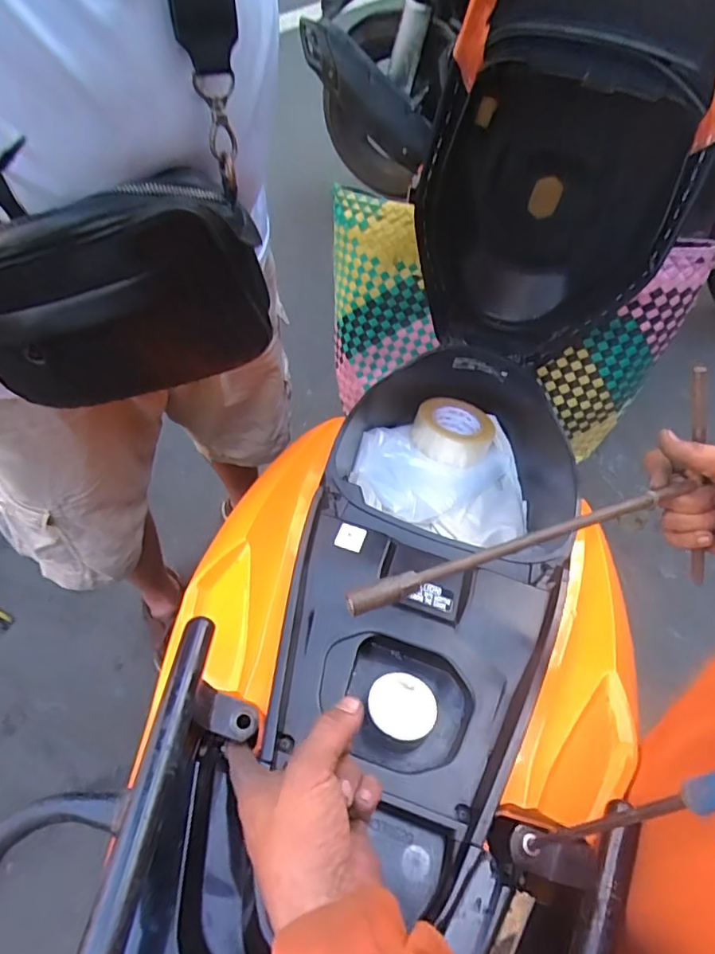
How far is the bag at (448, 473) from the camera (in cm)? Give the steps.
Edge pixels: (348, 479), (518, 479)
True size ≈ 26.1 cm
Size in the image = 518 − 348 = 170 px
Focal length ≈ 550 px
Depth = focal length × true size / size in the image = 550 × 26.1 / 170 = 84.4 cm
